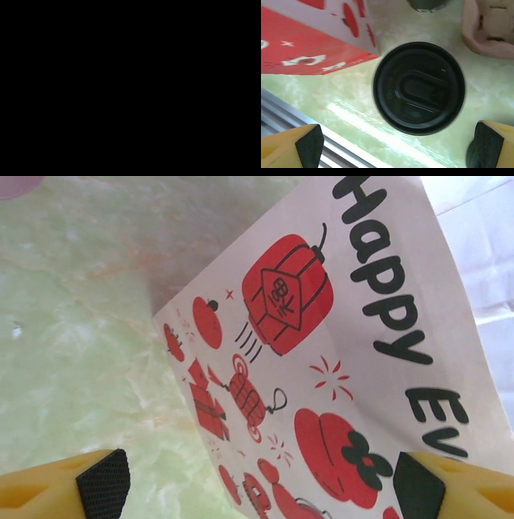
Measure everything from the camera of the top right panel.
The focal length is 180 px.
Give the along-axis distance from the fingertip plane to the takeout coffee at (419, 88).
Roughly 2.7 inches.

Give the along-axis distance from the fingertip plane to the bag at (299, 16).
Roughly 1.6 inches.

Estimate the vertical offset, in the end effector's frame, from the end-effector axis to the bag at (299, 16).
Up 1.9 inches.

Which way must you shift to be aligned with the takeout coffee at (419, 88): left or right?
Right.

